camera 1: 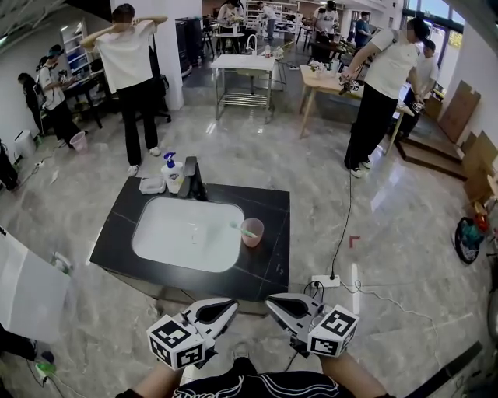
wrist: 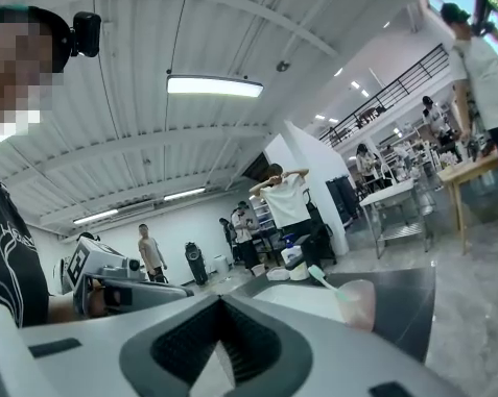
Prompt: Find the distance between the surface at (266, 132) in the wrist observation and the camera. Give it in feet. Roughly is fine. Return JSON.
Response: {"estimate_ft": 10}

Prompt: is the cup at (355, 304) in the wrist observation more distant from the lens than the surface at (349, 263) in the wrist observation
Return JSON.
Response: {"estimate": false}

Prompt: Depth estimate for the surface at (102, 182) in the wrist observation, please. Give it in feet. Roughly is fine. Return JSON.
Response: {"estimate_ft": 7}

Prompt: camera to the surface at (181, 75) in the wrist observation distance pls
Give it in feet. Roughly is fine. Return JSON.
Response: {"estimate_ft": 4}

